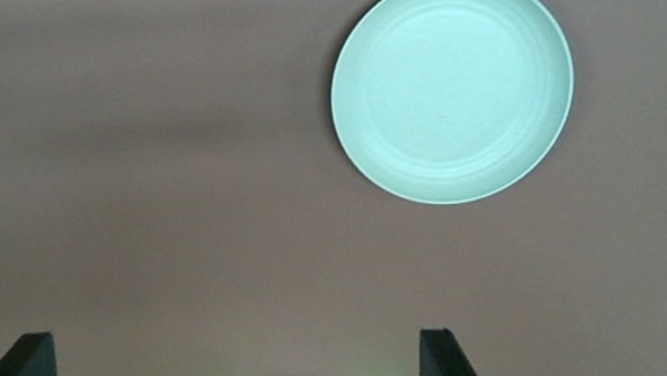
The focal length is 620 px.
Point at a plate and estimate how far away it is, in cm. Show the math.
Pixel: (454, 74)
Endpoints: (331, 88), (572, 88)
Size in pixels = 572 − 331 = 241 px
Physical size ≈ 22.5 cm
Distance from the camera = focal length × physical size ÷ size in pixels = 620 × 22.5 ÷ 241 = 57.9 cm
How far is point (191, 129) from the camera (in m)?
0.622
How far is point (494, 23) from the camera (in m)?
0.572
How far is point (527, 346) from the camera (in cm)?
68.9
